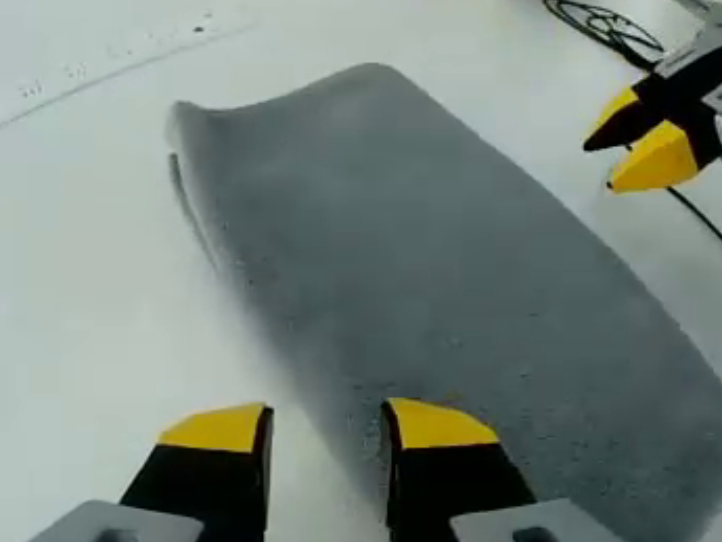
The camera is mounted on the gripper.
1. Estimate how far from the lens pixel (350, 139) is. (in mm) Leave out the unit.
247
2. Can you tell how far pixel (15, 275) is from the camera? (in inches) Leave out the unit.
6.9
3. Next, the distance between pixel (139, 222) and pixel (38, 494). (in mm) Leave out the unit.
145
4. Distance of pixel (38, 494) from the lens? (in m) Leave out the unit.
0.125
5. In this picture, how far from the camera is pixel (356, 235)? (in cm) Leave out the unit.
20.8
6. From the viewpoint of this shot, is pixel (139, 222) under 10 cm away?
No
